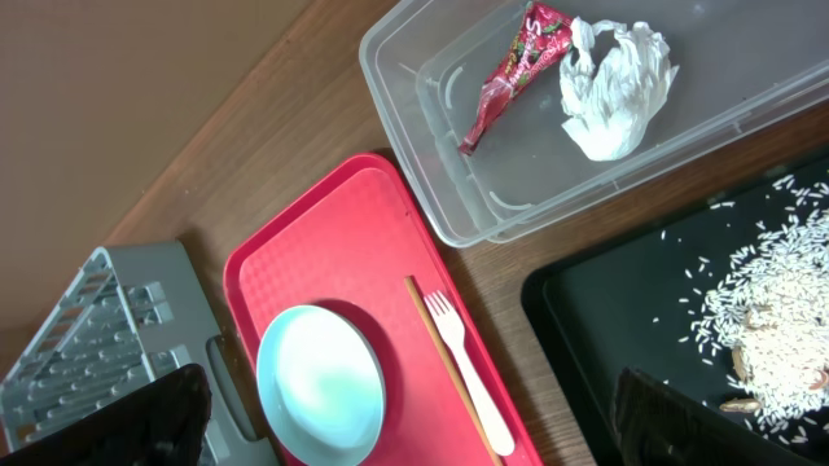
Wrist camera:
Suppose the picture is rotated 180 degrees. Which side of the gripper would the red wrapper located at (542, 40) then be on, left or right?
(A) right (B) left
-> B
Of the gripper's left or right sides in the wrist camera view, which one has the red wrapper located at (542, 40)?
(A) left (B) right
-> B
